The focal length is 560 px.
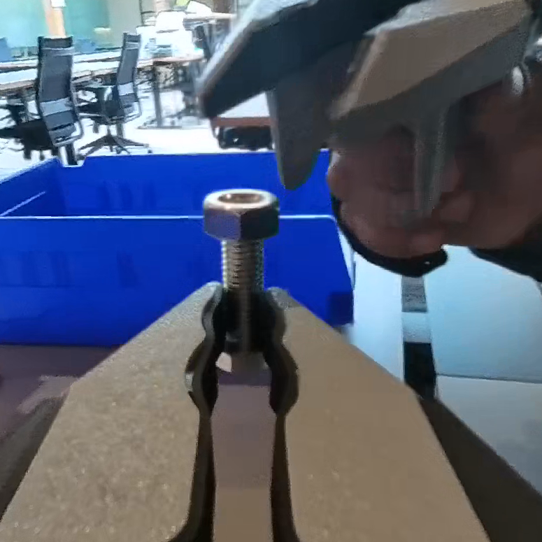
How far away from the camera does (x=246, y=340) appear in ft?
0.434

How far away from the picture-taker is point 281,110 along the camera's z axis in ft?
0.571

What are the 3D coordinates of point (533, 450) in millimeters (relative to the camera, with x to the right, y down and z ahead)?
(138, 97, 294)

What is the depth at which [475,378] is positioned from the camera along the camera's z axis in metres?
0.361

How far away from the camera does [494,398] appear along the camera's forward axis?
0.340m

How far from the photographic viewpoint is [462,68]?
135 mm

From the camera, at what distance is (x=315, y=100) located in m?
0.181

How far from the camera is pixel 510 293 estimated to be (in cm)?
47.6

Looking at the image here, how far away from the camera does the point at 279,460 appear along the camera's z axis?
82mm

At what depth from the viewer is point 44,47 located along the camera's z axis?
3499 millimetres
